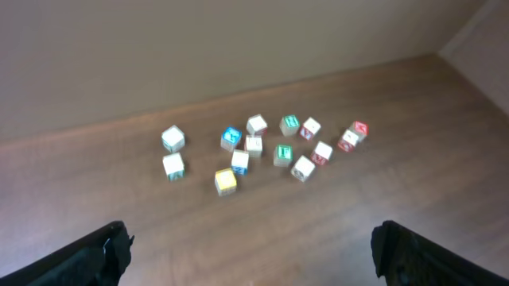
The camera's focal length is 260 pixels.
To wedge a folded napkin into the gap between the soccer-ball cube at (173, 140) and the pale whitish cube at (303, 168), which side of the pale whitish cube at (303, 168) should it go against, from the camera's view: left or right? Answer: left
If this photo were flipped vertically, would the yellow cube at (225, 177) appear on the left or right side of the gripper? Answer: left
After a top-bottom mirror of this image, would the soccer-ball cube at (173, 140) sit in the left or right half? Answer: left
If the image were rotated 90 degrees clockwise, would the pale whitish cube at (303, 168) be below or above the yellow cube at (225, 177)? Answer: below
